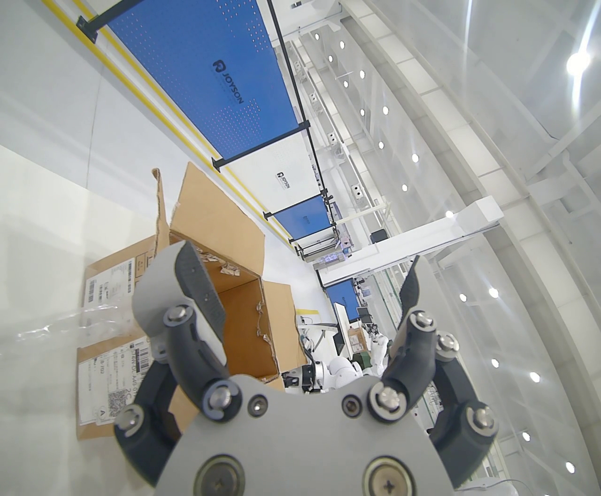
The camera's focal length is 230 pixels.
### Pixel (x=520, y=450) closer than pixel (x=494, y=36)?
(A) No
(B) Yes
(A) No

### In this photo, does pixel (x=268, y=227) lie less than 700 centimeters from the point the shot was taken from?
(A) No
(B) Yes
(B) Yes

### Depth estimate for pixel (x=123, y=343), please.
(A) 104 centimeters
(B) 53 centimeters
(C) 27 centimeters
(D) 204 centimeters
(C) 27 centimeters

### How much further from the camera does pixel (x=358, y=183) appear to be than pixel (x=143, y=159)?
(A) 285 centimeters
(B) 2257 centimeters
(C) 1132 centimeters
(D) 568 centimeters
(D) 568 centimeters

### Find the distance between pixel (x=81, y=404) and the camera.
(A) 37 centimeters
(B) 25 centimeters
(B) 25 centimeters

